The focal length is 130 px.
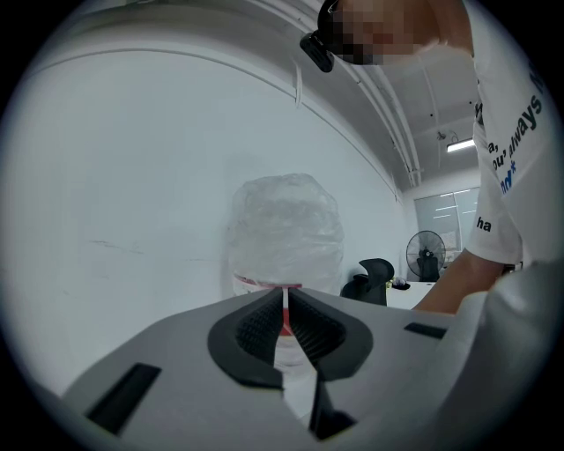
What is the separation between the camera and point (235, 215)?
0.236m

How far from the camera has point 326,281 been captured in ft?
0.713

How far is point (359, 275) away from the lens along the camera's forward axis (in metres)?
0.726

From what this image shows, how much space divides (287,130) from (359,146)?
104.3cm

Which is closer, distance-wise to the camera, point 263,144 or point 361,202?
point 263,144

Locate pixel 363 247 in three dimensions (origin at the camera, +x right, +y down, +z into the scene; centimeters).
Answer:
(60.4, 18.5, 89.7)

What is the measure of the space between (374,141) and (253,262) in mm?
2405

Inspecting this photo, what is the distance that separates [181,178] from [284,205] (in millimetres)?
344

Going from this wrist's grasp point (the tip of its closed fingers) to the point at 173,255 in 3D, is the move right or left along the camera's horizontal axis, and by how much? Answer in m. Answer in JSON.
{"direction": "left", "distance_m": 0.304}

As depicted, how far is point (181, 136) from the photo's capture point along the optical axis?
325mm

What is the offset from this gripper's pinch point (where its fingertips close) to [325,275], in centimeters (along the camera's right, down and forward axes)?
(6.6, 3.7, 10.5)

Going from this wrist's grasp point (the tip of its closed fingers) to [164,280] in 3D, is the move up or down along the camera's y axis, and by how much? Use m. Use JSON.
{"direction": "down", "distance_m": 0.101}

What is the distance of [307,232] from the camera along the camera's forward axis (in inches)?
7.81

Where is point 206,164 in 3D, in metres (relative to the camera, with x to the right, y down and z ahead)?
(-0.243, -0.190, 0.372)

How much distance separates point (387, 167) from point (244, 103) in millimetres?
2502

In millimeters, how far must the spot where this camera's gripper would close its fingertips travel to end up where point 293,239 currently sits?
90

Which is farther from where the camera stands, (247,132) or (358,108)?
(358,108)

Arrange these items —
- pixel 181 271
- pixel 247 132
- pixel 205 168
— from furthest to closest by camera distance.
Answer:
1. pixel 247 132
2. pixel 205 168
3. pixel 181 271

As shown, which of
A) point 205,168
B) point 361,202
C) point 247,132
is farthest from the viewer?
point 361,202

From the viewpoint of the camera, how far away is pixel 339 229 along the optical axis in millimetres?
235

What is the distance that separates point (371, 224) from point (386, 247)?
0.537 m

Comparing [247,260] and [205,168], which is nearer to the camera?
[247,260]

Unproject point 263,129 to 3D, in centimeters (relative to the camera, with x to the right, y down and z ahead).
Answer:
(-8.6, -41.0, 51.0)

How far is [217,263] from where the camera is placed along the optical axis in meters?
0.362

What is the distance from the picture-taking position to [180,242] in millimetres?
311

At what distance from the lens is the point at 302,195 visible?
0.683 feet

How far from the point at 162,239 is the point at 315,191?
39.5 cm
